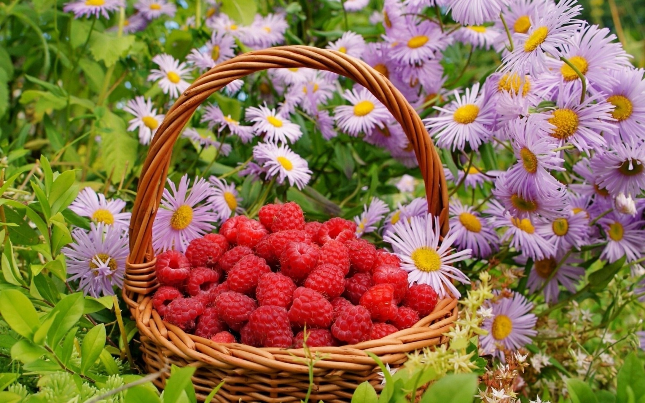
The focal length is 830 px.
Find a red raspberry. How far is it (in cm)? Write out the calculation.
Pixel: (271, 326)
Edge pixels: (253, 311), (291, 343)
Size in the image = √((291 - 253)² + (343 - 311)²) = 50 px
Real size ≈ 2.5 cm
Distance = focal length × real size / size in the image = 830 × 2.5 / 50 = 41.5 cm
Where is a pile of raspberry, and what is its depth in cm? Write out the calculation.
Pixel: (288, 283)
Edge pixels: (158, 277), (435, 293)
Size in the image = √((435 - 158)² + (293 - 277)²) = 277 px
Real size ≈ 15.2 cm
Distance = focal length × real size / size in the image = 830 × 15.2 / 277 = 45.5 cm
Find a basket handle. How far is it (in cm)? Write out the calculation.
Pixel: (257, 64)
Edge pixels: (146, 157), (410, 105)
Size in the image = √((410 - 146)² + (157 - 105)²) = 269 px
Real size ≈ 14.9 cm
Distance = focal length × real size / size in the image = 830 × 14.9 / 269 = 46.0 cm
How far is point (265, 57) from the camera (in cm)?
46.1
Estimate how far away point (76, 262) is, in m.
0.512
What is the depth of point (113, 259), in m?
0.513
